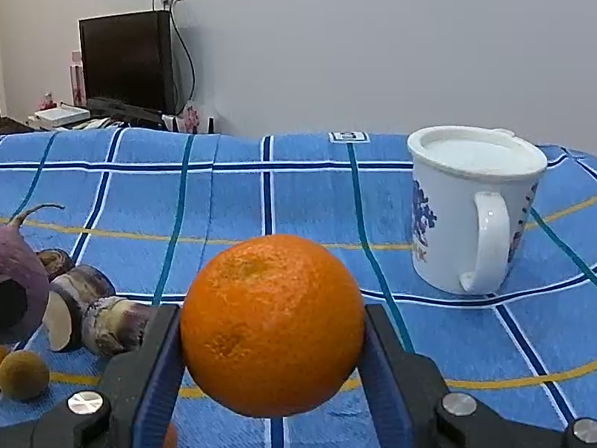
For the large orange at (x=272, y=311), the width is 4.2 cm.
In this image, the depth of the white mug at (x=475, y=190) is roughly 25.4 cm.
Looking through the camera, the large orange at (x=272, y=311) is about 9.5 cm away.
